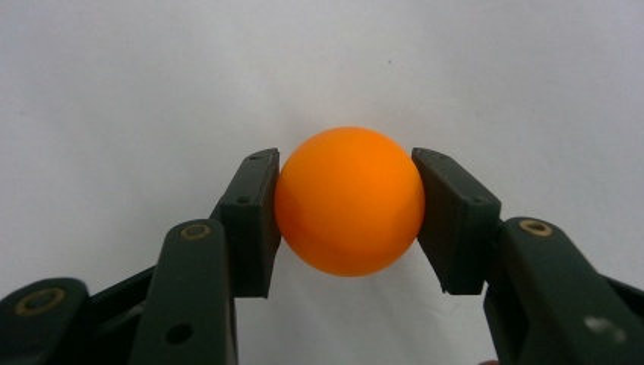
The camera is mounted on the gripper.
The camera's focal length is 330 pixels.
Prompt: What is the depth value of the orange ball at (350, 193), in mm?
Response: 86 millimeters

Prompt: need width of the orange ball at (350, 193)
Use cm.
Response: 4 centimeters

